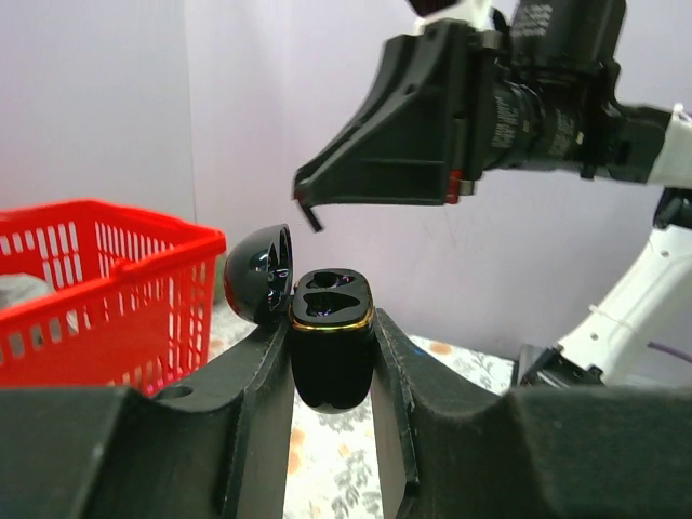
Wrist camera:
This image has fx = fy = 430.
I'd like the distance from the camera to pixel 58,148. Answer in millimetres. 686 millimeters
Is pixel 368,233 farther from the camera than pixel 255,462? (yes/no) Yes
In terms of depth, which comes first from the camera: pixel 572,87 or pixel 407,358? Pixel 407,358
